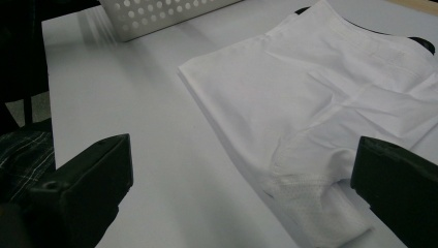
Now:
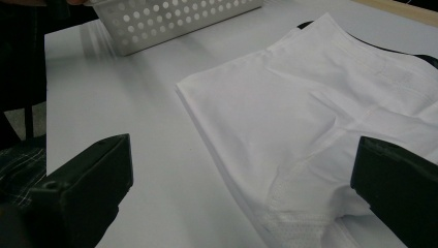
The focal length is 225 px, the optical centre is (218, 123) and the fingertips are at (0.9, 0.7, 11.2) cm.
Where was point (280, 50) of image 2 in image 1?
[278, 34]
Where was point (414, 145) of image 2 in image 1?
[405, 117]
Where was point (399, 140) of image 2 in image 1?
[390, 114]
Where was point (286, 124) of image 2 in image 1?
[286, 101]
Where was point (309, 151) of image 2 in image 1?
[308, 124]
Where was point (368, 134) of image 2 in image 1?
[362, 110]
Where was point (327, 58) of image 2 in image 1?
[324, 41]
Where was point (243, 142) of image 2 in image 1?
[245, 118]
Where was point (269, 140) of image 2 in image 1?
[270, 115]
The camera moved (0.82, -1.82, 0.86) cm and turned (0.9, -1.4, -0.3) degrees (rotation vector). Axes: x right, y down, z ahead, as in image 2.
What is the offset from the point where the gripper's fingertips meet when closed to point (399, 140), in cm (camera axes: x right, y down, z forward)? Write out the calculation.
In image 1: (390, 114)
Lens distortion: small
Without the rotation = (390, 114) rotated by (-0.9, 1.4, 0.3) degrees = (399, 118)
Parallax in y = 118 - 140 = -22 px
Pixels from centre = 118 - 123 = -5 px
Depth = (focal length * move down - pixels from centre * move ahead) / parallax = (225 * (-1.82) - (-5) * 0.86) / (-22) = (-409.5 - (-4.3)) / (-22) = -405.2 / (-22) = 18.4 cm
Right of the camera: about 14.9 cm
Down from the camera: about 1.3 cm
Offset = (right, down, depth) - fingertips = (14.9, 1.3, 18.4) - (0.9, 0.7, 11.2) = (14.0, 0.6, 7.2) cm
Between the fingers? no
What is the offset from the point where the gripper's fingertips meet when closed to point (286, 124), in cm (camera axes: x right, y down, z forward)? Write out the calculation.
In image 1: (286, 101)
Lens distortion: small
Without the rotation = (286, 101) rotated by (-0.9, 1.4, 0.3) degrees = (292, 105)
Parallax in y = 105 - 124 = -19 px
Pixels from centre = 105 - 123 = -18 px
Depth = (focal length * move down - pixels from centre * move ahead) / parallax = (225 * (-1.82) - (-18) * 0.86) / (-19) = (-409.5 - (-15.48)) / (-19) = -394.02 / (-19) = 20.7 cm
Right of the camera = (x - centre x) * depth / focal length = (286 - 218) * 20.7 / 225 = 6.3 cm
Down from the camera = (y - centre y) * depth / focal length = (124 - 123) * 20.7 / 225 = 0.1 cm
Offset = (right, down, depth) - fingertips = (6.3, 0.1, 20.7) - (0.9, 0.7, 11.2) = (5.4, -0.6, 9.5) cm
Between the fingers? no
